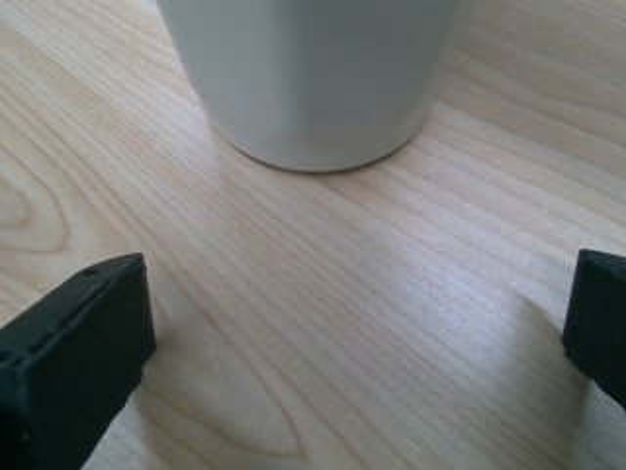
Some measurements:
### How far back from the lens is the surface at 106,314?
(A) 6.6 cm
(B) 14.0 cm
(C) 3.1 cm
A

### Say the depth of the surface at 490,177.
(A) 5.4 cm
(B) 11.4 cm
B

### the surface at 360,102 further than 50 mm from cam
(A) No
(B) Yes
B

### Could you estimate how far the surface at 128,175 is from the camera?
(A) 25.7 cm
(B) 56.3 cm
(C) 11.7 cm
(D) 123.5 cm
C

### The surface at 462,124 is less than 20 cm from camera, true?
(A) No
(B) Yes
B

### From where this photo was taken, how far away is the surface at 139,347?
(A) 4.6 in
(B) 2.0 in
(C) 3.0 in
C

